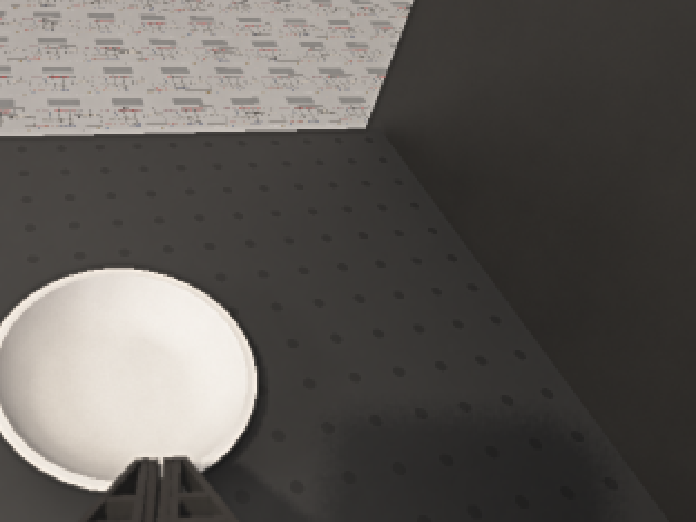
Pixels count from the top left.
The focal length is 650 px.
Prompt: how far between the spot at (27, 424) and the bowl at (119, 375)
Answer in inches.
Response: Roughly 1.4 inches in a straight line.

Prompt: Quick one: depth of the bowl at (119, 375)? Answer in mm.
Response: It's roughly 199 millimeters from the lens.

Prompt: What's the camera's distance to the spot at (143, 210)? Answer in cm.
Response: 26.3 centimeters, roughly.

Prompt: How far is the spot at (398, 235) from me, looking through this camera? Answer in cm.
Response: The depth is 30.1 centimeters.

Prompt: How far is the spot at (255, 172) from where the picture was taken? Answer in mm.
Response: About 304 millimeters.

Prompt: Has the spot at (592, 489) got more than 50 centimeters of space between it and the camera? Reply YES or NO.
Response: NO.

